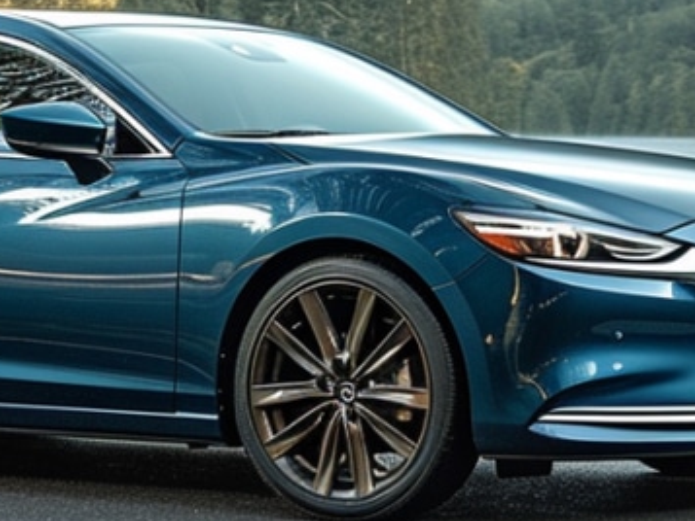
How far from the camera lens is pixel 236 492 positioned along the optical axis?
32.1 ft

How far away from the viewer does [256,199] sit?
898 centimetres

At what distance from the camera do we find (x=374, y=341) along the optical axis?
8832 mm

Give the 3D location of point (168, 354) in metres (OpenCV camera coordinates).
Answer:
(-0.58, 0.31, 9.15)

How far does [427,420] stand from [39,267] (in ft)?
5.03

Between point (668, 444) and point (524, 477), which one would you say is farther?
point (524, 477)

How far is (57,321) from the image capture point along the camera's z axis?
9.38 m

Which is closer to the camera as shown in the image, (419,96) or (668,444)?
(668,444)

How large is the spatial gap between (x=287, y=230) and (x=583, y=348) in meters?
1.01

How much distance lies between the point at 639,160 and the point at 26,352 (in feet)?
7.08

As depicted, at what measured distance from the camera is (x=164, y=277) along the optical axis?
9.15 meters

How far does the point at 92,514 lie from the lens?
9.13 m

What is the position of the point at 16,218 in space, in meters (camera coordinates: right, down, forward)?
(-1.12, -0.14, 9.51)

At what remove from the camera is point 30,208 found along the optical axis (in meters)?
9.48

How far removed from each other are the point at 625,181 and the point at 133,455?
2964 millimetres

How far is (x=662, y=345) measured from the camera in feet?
28.5

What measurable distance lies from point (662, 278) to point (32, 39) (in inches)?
100

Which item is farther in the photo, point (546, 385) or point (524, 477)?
point (524, 477)

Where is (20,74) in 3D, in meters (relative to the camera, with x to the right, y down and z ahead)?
(-1.15, -0.65, 9.90)

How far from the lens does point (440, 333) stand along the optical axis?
28.3 feet

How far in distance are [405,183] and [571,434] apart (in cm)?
92
